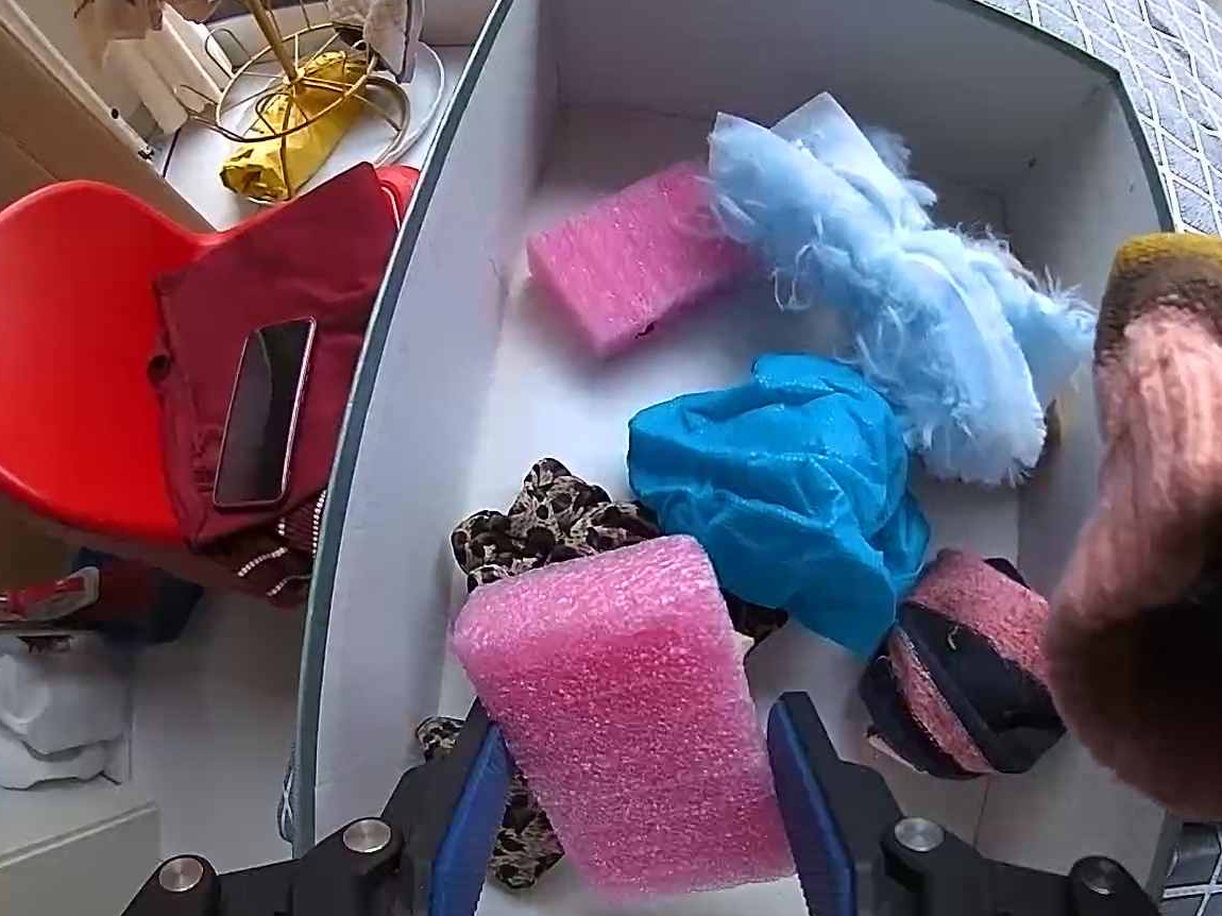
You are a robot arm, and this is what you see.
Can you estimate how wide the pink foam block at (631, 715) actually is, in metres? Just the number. 0.041
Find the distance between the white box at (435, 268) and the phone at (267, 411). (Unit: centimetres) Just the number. 39.7
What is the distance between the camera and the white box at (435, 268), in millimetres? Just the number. 137
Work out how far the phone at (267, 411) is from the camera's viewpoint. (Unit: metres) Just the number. 0.446
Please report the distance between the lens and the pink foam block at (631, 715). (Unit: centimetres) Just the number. 10.2
